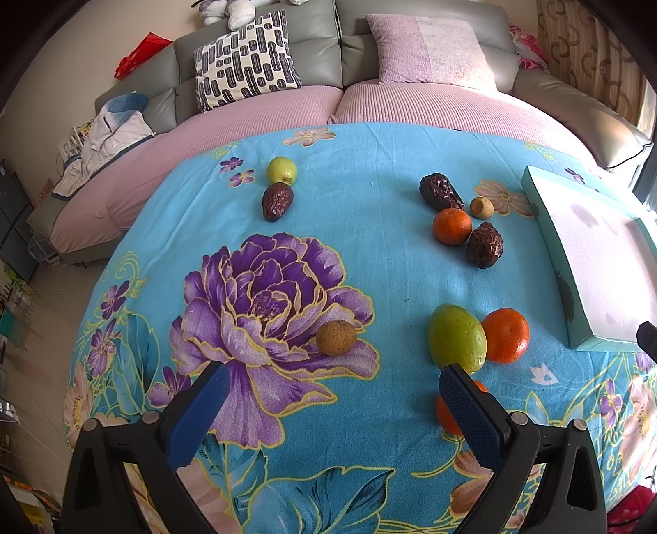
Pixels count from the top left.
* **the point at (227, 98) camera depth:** 634 millimetres.
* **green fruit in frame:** 1.
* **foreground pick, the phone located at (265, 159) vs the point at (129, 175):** Not in the image.
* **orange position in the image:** (506, 336)
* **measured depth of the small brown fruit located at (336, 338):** 156 millimetres.
